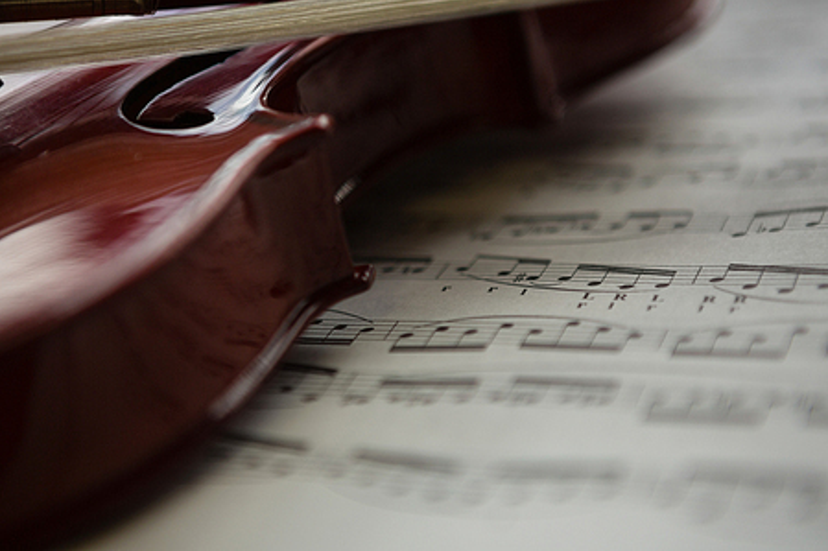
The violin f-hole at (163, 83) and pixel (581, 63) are 0.13 metres apart.
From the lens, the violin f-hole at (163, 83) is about 0.28 metres away.
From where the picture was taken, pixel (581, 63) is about 0.35 metres away.
